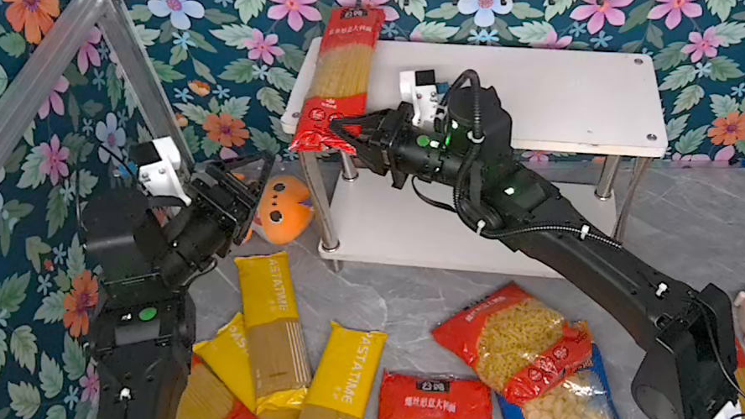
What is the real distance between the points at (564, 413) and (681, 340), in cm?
37.2
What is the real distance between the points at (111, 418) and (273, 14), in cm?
72.6
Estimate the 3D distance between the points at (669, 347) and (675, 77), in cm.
71.8
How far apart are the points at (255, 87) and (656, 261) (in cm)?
78.7
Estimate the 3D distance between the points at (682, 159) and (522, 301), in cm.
53.2
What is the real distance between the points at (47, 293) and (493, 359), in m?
0.648
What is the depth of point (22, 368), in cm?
83.3
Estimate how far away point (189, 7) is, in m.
1.001
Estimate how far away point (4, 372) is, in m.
0.789
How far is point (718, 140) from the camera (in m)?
1.223
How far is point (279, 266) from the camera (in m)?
1.062
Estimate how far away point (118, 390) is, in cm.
50.0
